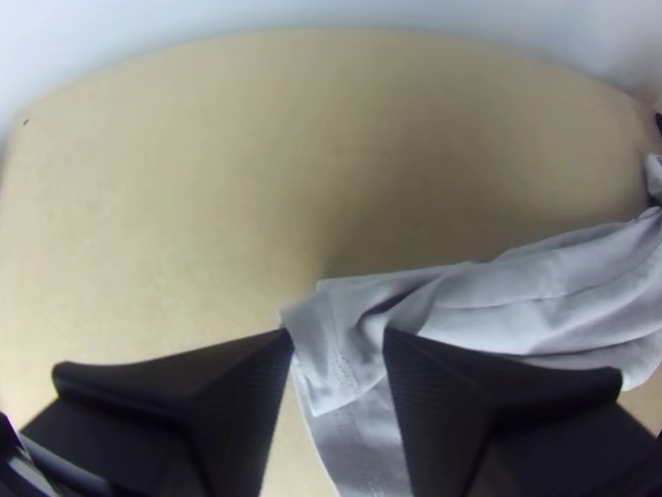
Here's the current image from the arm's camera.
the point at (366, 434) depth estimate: 130 mm
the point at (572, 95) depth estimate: 271 mm
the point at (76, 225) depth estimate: 146 mm
